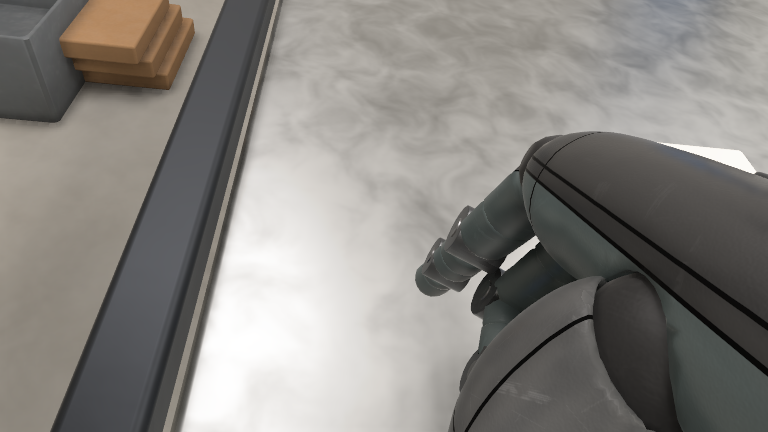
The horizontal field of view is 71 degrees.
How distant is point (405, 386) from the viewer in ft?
1.23

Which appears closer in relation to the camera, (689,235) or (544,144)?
(689,235)

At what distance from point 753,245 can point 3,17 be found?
265.7 cm

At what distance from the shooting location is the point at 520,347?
0.296ft

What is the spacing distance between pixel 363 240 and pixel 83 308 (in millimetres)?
1134

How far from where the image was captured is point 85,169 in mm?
1635

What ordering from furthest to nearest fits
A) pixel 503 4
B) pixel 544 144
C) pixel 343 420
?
pixel 503 4, pixel 343 420, pixel 544 144

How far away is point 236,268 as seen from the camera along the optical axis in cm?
42.5

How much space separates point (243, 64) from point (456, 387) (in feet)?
1.22

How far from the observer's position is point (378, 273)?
44.1 cm

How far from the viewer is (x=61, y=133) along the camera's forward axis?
172.8 cm

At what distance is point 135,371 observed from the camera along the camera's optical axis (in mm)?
312

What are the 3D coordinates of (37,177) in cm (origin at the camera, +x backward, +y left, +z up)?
(-158.8, 101.7, 11.3)

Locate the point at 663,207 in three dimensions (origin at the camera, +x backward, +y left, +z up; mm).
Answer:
(-87, -45, 1)

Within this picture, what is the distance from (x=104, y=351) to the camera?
31.7 centimetres

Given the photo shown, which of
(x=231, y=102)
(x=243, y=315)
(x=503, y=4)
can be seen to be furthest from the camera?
(x=503, y=4)

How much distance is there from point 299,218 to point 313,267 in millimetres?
55

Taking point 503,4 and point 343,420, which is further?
point 503,4

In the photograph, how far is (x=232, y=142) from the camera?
48.4 cm

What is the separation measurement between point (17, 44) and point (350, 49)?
1366 millimetres

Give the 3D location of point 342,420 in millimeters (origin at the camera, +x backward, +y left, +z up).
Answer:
(-354, 27, -134)

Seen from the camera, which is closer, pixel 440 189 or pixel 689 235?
pixel 689 235

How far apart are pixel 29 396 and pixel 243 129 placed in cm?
101.8
